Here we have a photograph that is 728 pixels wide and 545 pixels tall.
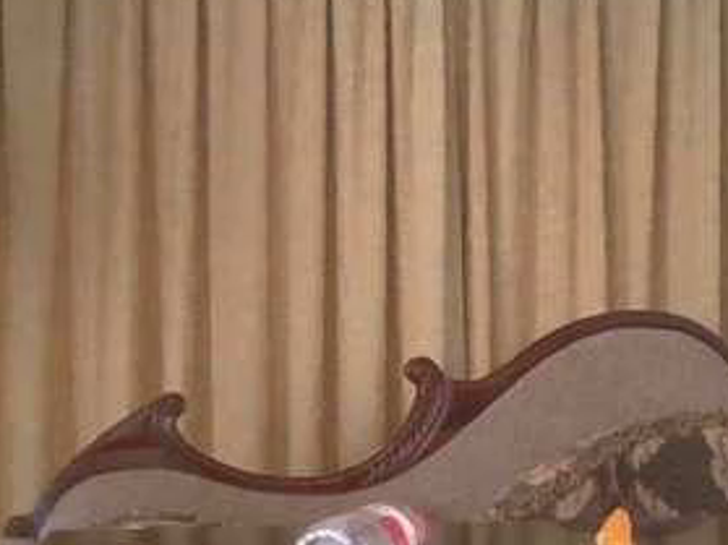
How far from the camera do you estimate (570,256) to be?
9.683 ft

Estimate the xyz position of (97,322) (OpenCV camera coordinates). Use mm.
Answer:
(-703, 132, 2686)

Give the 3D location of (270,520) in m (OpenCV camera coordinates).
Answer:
(-0.197, 0.517, 2.109)

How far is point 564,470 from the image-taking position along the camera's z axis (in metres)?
2.070

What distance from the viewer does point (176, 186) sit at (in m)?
2.741

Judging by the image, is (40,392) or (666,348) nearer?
(666,348)

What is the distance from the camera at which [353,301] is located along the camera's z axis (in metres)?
2.772

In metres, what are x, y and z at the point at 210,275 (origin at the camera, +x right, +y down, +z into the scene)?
(-0.414, 0.009, 2.747)

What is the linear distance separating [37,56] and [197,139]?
0.464 metres

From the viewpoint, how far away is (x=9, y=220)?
104.96 inches

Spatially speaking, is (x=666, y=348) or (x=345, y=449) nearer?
(x=666, y=348)

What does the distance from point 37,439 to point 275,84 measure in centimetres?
113.8

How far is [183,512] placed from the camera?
207.6cm

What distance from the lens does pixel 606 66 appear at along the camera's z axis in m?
3.025

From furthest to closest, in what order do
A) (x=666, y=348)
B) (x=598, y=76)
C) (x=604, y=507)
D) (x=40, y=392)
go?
(x=598, y=76) > (x=40, y=392) > (x=666, y=348) > (x=604, y=507)

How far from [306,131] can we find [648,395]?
1144mm

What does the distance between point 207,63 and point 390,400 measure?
3.367 ft

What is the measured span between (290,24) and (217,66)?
0.757 feet

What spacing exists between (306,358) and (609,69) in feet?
3.971

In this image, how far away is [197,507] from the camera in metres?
2.098

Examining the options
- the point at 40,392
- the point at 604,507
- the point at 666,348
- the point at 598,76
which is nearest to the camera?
the point at 604,507

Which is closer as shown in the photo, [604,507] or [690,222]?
[604,507]

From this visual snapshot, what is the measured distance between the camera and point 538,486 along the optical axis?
6.770ft
